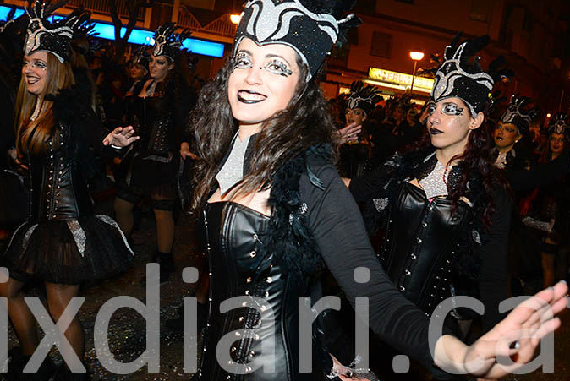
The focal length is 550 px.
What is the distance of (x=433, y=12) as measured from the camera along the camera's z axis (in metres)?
31.1

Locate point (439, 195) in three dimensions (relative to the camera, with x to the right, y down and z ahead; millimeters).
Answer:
(871, 27, 3162)

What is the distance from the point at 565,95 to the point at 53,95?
64.3m

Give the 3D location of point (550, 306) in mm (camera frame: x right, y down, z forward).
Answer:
(655, 285, 1407)

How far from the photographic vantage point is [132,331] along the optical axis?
4785 millimetres

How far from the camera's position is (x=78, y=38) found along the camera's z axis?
3.97m

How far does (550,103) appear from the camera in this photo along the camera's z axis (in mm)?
48695

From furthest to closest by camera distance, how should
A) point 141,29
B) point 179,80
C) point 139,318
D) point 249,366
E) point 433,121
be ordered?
point 141,29
point 179,80
point 139,318
point 433,121
point 249,366

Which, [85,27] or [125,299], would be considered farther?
[125,299]

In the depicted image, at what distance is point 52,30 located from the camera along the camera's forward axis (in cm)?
353

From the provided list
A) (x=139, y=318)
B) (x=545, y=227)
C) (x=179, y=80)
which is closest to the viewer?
(x=139, y=318)

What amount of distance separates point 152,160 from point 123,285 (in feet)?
4.71

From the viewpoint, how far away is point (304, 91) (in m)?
2.05

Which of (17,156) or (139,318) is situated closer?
(17,156)

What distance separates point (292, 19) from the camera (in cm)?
197

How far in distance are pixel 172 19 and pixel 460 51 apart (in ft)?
82.0

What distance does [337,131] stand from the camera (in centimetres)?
209

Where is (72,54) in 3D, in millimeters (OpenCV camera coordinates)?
(-1506, -964, 3752)

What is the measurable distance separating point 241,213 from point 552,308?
3.12ft

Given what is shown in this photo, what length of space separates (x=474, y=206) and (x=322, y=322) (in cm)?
140

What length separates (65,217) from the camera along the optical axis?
336 centimetres

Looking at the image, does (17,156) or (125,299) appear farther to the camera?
(125,299)

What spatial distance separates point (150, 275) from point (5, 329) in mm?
1837
